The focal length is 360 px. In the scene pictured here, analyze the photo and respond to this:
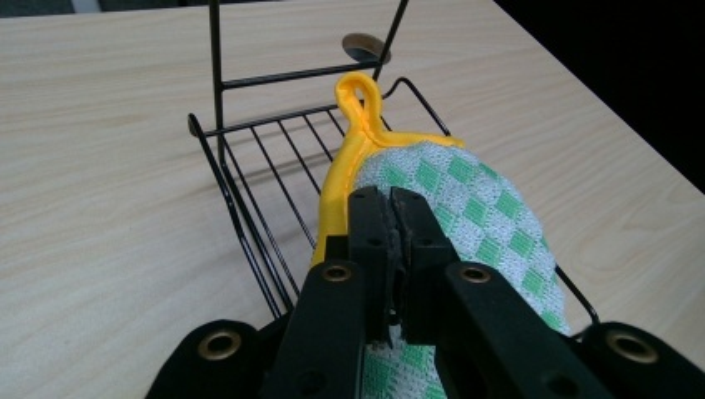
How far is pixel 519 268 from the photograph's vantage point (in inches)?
5.08

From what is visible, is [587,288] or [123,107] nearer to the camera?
[123,107]

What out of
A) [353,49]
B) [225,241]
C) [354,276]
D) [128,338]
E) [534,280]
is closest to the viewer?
[354,276]

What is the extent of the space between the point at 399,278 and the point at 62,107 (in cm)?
25.2

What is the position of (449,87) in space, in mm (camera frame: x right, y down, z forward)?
(93, -108, 346)

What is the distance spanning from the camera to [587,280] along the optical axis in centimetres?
26.4

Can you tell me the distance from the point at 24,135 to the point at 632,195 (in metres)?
0.472

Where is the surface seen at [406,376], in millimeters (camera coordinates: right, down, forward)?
(14, 44, 90)

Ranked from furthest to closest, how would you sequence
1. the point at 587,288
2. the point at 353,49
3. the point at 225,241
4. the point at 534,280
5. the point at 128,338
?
the point at 353,49, the point at 587,288, the point at 225,241, the point at 128,338, the point at 534,280

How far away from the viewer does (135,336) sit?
171 mm

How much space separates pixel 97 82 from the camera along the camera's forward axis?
0.795 feet

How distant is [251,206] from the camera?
0.224m

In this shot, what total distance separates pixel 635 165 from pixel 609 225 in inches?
4.25

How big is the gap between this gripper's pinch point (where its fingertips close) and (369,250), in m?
0.035

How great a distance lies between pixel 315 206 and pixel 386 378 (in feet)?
0.509

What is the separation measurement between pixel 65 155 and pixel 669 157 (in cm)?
62.1

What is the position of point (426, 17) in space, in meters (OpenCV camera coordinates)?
(0.083, -0.205, 0.405)

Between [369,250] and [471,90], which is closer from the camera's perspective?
[369,250]

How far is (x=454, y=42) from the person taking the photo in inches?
15.48

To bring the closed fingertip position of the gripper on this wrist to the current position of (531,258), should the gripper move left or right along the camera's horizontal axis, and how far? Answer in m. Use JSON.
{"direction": "right", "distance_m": 0.057}

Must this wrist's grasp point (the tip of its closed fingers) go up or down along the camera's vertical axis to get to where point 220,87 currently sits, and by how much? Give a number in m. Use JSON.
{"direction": "up", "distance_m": 0.065}

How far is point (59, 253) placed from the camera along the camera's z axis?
18.1cm

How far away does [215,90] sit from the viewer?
0.612 feet

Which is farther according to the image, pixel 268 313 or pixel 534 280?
pixel 268 313

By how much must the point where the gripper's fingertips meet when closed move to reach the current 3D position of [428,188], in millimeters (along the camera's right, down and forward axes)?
(19, -12, 22)

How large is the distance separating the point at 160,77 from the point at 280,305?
18.8cm

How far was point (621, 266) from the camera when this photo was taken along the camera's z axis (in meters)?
0.281
